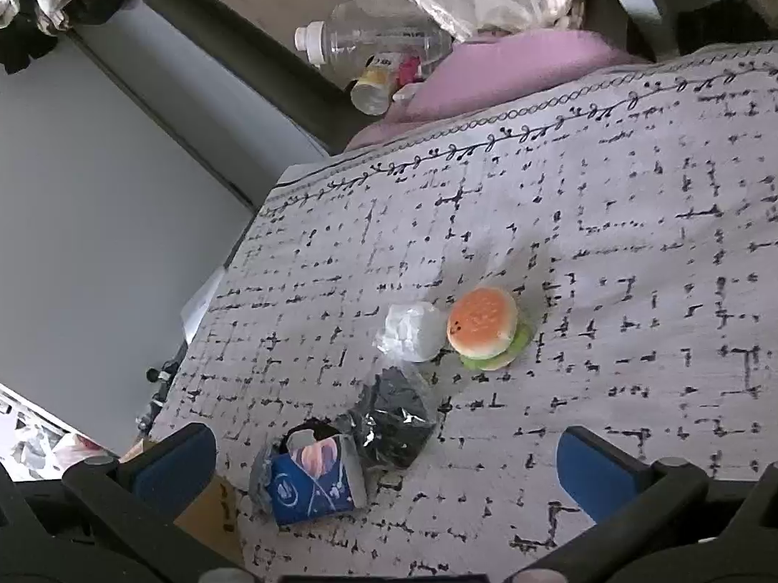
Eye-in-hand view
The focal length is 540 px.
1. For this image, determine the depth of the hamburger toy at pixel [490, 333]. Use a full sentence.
From the lens, the hamburger toy at pixel [490, 333] is about 32.5 centimetres away.
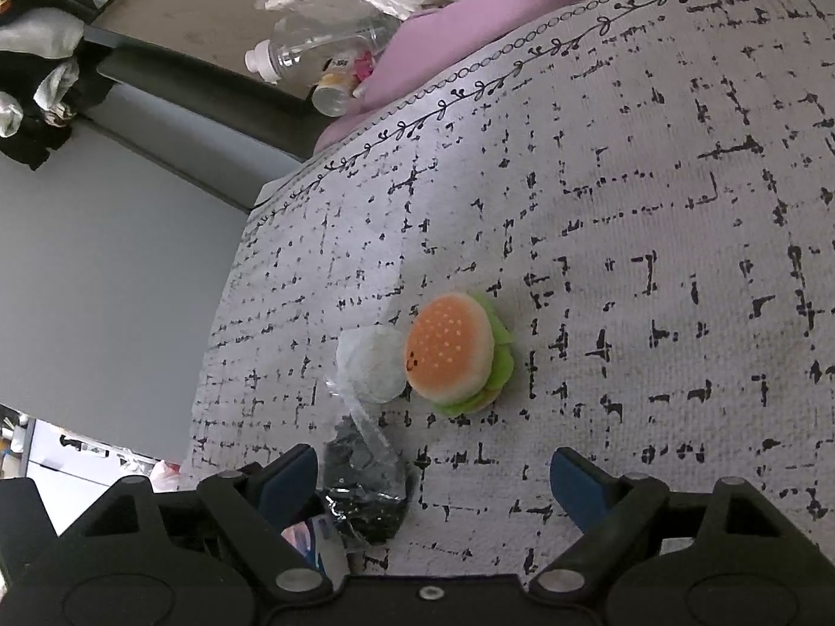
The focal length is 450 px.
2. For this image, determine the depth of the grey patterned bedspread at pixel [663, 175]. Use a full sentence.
From the lens, the grey patterned bedspread at pixel [663, 175] is about 17.1 centimetres away.
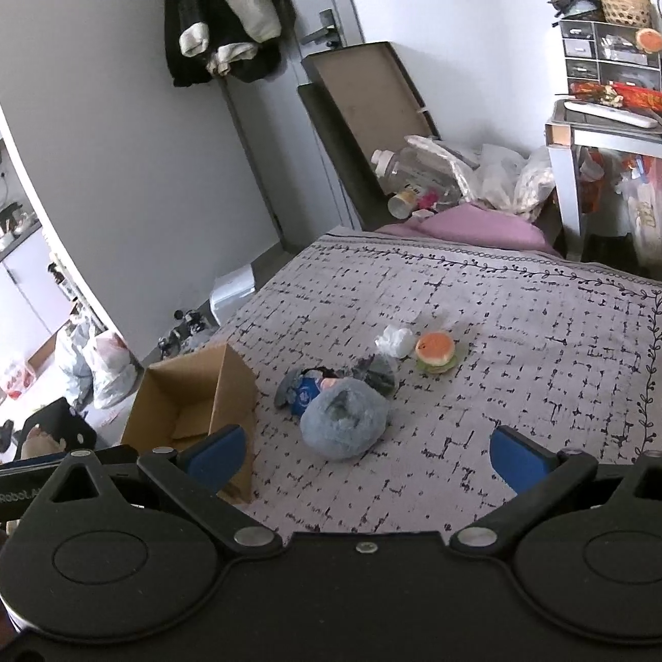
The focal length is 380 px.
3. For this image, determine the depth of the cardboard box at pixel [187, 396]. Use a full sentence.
From the lens, the cardboard box at pixel [187, 396] is about 54.2 centimetres away.
